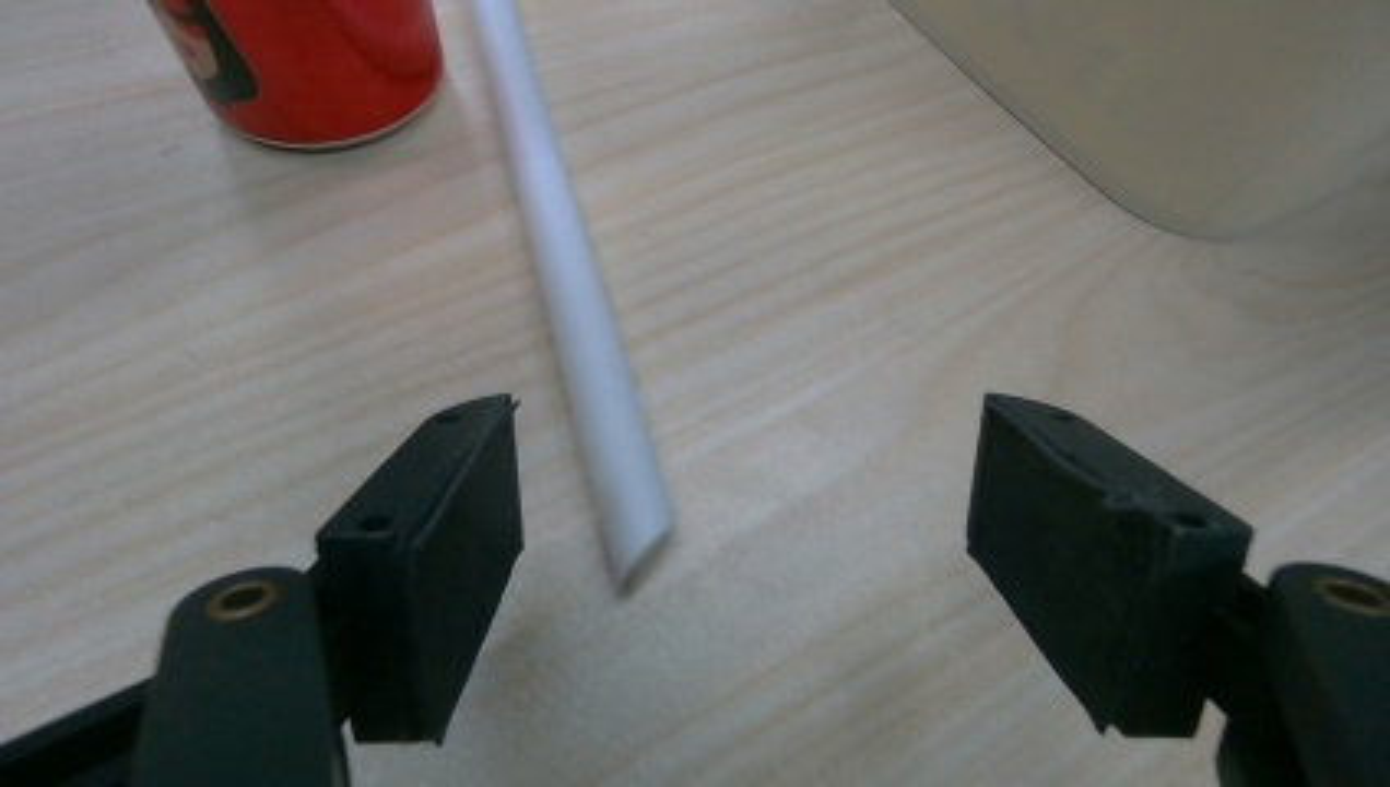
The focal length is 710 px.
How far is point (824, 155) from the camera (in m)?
0.182
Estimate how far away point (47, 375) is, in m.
0.131
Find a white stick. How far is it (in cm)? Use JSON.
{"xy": [621, 454], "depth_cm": 12.9}
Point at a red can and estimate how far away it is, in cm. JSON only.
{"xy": [316, 73], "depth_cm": 14.9}
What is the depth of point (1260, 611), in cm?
6.3
